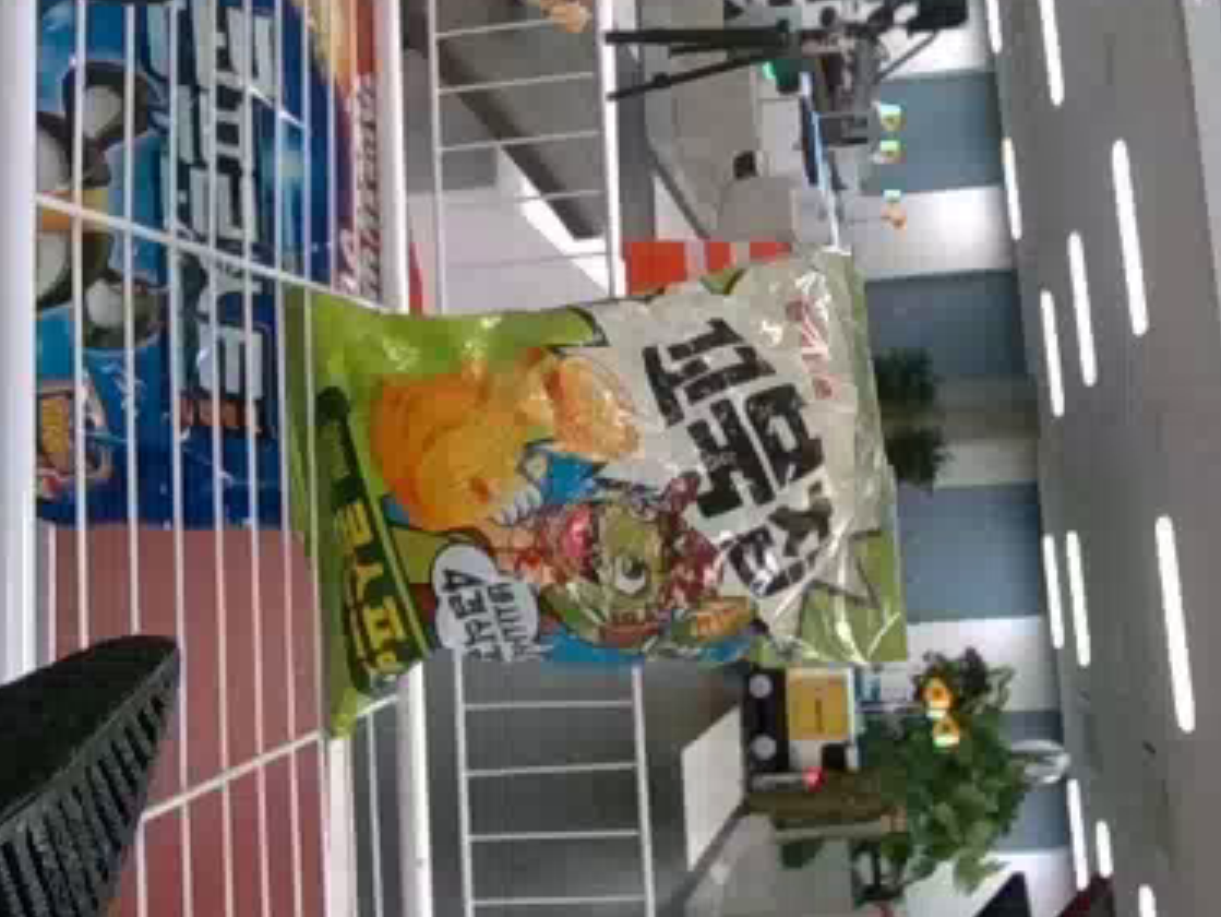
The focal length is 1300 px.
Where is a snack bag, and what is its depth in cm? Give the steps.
Location: (617, 483)
Opposite edges: (295, 514), (877, 444)
Size in the image = sqrt((877 - 295)^2 + (514 - 444)^2) = 586 px
True size: about 22.2 cm
Distance = focal length * true size / size in the image = 1300 * 22.2 / 586 = 49.2 cm
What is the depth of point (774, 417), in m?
0.493
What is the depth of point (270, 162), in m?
0.533
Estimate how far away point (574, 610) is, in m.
0.457
